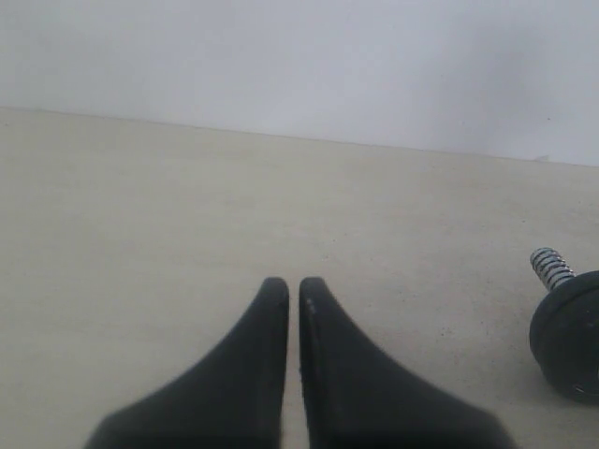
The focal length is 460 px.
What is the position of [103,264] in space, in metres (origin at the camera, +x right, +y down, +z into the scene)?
(-0.176, 0.055, 0.419)

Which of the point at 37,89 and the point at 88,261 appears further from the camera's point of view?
the point at 37,89

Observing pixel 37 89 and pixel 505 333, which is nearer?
pixel 505 333

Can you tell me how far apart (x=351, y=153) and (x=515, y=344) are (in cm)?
35.5

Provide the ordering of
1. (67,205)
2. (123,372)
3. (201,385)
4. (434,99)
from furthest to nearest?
(434,99)
(67,205)
(123,372)
(201,385)

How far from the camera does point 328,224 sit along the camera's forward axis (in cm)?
50.2

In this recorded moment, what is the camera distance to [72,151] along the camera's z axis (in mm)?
597

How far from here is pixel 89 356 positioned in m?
0.335

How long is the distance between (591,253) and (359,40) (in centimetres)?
36.9

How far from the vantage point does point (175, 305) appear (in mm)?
383

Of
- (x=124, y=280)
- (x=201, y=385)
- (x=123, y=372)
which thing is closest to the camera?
(x=201, y=385)

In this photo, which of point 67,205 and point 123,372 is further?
point 67,205

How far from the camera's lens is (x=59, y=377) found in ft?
1.047

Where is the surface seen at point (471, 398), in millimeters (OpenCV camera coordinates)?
(123, 138, 329)

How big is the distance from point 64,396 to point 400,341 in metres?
0.244

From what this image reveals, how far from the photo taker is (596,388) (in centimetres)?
31.7

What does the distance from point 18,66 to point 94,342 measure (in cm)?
51.8

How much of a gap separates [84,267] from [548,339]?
37.4 centimetres

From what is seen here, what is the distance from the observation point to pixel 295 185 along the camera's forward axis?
1.870ft

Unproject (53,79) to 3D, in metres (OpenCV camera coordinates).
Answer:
(-0.358, -0.183, 0.682)

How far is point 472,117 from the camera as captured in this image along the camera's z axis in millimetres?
638

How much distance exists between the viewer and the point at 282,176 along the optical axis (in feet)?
1.923

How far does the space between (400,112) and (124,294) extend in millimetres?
438
